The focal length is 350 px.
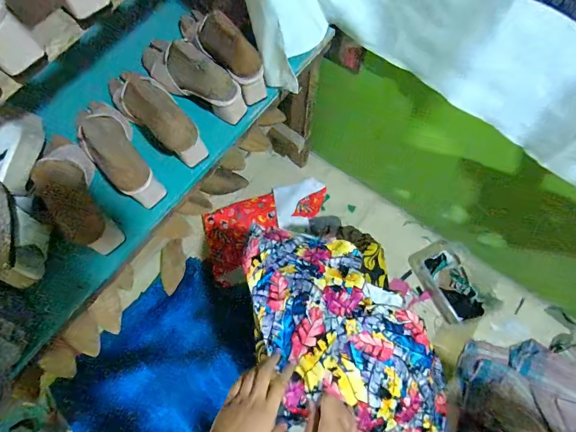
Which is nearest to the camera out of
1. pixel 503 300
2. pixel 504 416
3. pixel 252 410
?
pixel 252 410

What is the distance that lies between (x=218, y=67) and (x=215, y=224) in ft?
2.201

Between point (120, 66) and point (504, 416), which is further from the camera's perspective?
point (504, 416)

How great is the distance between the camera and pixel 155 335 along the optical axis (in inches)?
44.21

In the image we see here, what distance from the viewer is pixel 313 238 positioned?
67.3 cm

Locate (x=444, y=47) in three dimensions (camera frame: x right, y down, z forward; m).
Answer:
(0.283, -0.303, 0.630)

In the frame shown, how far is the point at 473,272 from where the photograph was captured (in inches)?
45.98

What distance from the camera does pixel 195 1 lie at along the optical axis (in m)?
0.693

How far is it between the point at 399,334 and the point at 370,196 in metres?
0.806

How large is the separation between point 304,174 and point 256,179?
0.581 ft

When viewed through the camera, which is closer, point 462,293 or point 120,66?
point 120,66

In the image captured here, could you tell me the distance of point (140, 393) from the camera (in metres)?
1.079

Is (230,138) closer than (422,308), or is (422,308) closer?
(230,138)

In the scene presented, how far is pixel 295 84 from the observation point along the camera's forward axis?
0.611 m

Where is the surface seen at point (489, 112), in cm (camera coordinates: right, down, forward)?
(37.0, -19.1, 64.5)

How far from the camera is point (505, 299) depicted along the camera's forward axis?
112.4 cm

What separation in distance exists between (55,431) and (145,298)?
0.433 meters

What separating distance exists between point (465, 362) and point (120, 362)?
3.446 ft

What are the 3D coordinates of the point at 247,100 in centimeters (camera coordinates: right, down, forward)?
(-7.4, -21.4, 64.7)

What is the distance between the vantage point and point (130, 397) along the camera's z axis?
3.516 feet

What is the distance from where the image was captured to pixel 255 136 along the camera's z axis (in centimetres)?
104.2

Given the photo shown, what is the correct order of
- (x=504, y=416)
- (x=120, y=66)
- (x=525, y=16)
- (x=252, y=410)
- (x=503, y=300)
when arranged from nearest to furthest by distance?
1. (x=252, y=410)
2. (x=525, y=16)
3. (x=120, y=66)
4. (x=504, y=416)
5. (x=503, y=300)

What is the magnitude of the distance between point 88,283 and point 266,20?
0.504m
